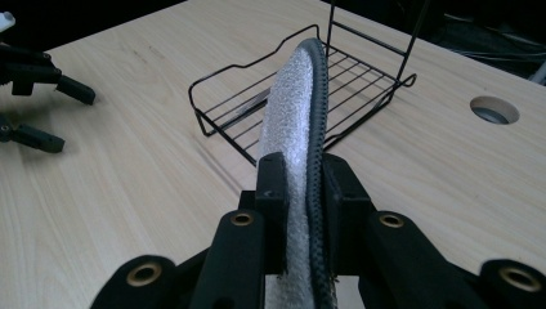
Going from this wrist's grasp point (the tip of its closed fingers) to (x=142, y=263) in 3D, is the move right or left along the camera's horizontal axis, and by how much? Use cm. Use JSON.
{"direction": "left", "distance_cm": 3.6}

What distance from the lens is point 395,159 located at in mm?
283

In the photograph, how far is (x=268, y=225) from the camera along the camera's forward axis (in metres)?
0.08

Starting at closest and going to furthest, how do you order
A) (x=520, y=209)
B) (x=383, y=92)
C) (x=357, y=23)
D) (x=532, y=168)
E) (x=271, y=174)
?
(x=271, y=174)
(x=520, y=209)
(x=532, y=168)
(x=383, y=92)
(x=357, y=23)

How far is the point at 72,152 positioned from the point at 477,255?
407 millimetres

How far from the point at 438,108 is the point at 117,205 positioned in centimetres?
36.2

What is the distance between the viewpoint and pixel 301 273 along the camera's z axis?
0.08 metres

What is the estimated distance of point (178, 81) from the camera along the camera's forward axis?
388mm

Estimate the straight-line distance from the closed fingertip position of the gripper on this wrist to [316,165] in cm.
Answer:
1.9

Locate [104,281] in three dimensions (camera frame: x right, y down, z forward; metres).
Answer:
(-0.134, 0.102, 0.223)

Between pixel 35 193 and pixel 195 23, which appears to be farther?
pixel 195 23

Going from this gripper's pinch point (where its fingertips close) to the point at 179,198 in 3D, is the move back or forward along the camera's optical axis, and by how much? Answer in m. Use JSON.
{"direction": "forward", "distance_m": 0.155}

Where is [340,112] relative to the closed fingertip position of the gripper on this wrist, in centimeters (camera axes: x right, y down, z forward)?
(7.1, -5.6, 21.8)

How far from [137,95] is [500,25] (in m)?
2.21

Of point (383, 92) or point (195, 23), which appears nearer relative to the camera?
point (383, 92)

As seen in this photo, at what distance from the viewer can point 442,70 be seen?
373 mm

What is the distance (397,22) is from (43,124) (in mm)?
1299

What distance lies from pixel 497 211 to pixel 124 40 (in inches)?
22.06

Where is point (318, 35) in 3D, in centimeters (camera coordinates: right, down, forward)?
(7.3, -18.8, 44.3)

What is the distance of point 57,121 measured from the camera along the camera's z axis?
0.35 metres

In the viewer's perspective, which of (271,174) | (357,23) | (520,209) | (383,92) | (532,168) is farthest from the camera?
(357,23)

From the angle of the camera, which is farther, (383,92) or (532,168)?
(383,92)

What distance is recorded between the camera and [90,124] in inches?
13.52

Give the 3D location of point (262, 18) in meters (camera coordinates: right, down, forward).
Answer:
(-0.019, -0.240, 0.494)

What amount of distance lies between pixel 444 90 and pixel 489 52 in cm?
174.4

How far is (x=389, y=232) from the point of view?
64 mm

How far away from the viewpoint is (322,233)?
84 millimetres
